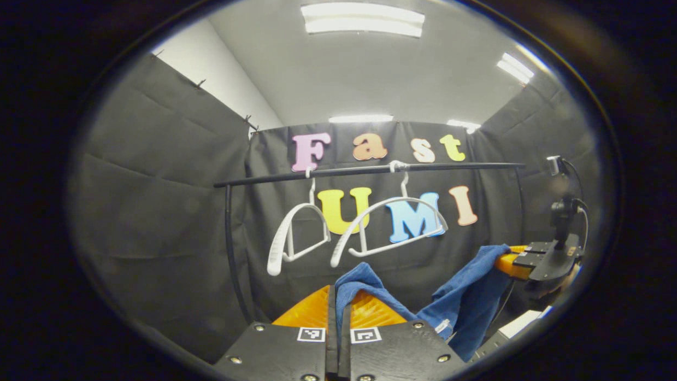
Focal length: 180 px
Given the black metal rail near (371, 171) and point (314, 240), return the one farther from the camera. Point (314, 240)
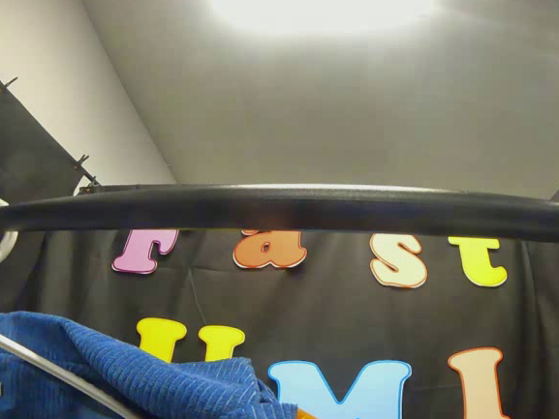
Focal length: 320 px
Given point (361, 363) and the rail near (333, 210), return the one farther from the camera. Point (361, 363)
